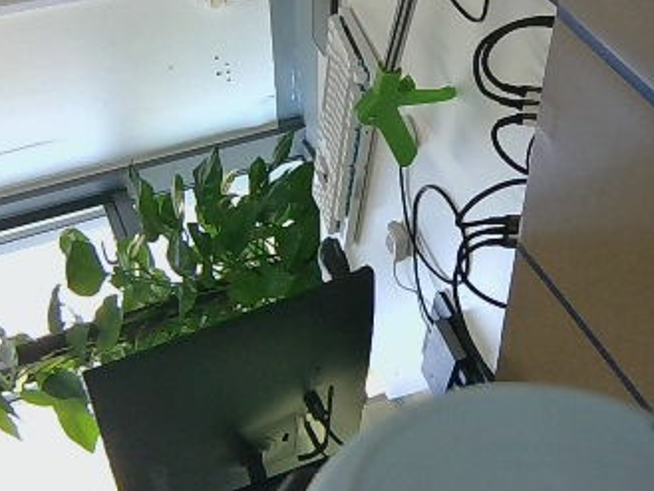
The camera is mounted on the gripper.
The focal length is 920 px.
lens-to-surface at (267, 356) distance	41.0 in
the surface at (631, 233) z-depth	25.0 in
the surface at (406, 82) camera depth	37.9 in
